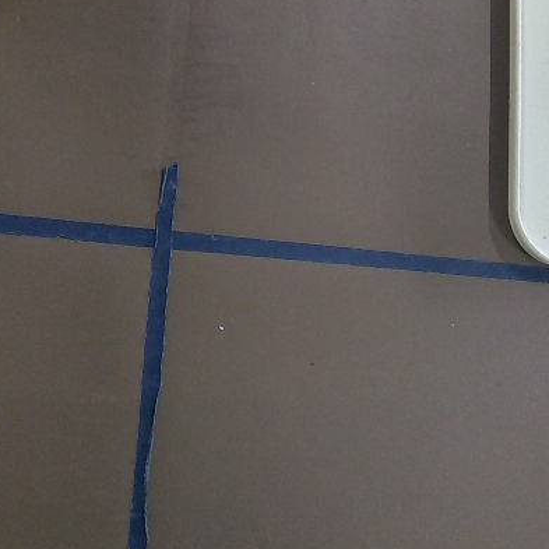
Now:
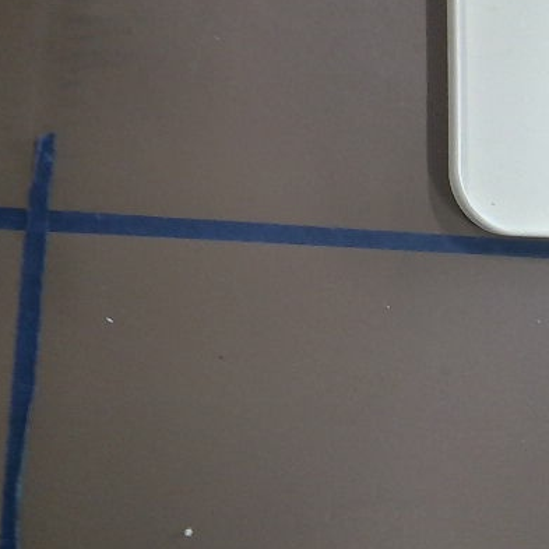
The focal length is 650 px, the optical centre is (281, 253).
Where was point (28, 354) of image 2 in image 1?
[153, 354]
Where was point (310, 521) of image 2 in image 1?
[383, 510]
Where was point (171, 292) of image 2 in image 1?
[272, 305]
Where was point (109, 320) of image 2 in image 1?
[221, 328]
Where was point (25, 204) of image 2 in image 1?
[154, 225]
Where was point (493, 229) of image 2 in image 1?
[545, 260]
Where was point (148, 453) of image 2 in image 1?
[250, 444]
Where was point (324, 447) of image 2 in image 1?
[396, 446]
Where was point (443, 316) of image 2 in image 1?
[500, 334]
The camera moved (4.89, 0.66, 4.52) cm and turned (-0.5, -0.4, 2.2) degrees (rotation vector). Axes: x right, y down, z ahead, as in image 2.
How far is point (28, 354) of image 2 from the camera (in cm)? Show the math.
Same point in image 1: (153, 354)
Lens distortion: small
With the camera's turn undone = (153, 354) rotated by (0.5, 0.4, -2.2) degrees = (162, 353)
Disparity in x = 162 − 28 = 134 px
Pixels from centre = 162 − 281 = -119 px
Depth = (focal length × move right − pixels from centre × move ahead) ÷ disparity = (650 × 4.89 − (-119) × 4.52) ÷ 134 = (3178.5 − (-537.88)) ÷ 134 = 3716.38 ÷ 134 = 27.7 cm
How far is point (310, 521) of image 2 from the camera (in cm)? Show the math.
Same point in image 1: (383, 510)
Lens distortion: small
With the camera's turn undone = (383, 510) rotated by (0.5, 0.4, -2.2) degrees = (397, 500)
Disparity in x = 397 − 310 = 87 px
Pixels from centre = 397 − 281 = 116 px
Depth = (focal length × move right − pixels from centre × move ahead) ÷ disparity = (650 × 4.89 − 116 × 4.52) ÷ 87 = (3178.5 − 524.32) ÷ 87 = 2654.18 ÷ 87 = 30.5 cm
